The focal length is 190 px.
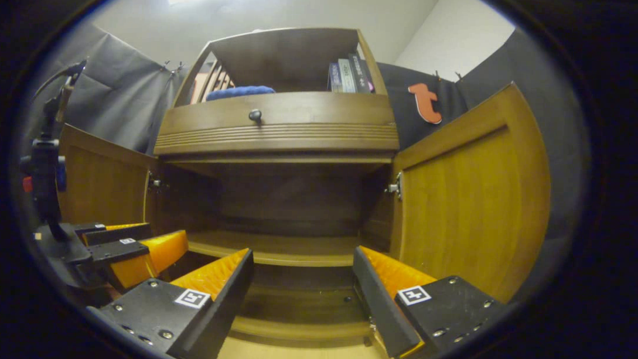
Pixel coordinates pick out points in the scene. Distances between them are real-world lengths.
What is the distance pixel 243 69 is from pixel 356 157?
751 mm

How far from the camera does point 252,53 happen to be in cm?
59.2

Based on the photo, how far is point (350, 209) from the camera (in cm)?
73.8

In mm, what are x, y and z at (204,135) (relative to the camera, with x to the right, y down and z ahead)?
(-234, -102, 328)

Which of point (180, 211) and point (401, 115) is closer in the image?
point (180, 211)

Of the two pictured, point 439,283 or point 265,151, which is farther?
point 265,151

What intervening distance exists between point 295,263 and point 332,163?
0.228m

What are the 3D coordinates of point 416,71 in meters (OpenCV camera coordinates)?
(0.662, -0.787, 0.924)

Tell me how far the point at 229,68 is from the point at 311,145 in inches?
28.71

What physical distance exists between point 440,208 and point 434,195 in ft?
0.080

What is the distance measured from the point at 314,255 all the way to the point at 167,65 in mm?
1391

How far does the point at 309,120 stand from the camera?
0.343 metres

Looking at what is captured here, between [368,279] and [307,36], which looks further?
[307,36]

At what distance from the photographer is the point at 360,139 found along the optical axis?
336 mm

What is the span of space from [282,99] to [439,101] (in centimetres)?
100.7

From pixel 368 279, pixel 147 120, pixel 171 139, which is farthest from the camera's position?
pixel 147 120

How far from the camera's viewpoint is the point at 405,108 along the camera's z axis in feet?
2.770

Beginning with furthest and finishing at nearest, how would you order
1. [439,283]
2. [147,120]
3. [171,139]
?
[147,120], [171,139], [439,283]

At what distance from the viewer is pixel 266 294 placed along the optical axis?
0.581 m

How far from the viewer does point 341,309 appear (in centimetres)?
46.9

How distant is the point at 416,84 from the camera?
34.79 inches

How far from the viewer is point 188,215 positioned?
473 mm

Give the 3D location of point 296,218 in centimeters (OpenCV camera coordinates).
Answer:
(-8.7, 17.1, 71.6)
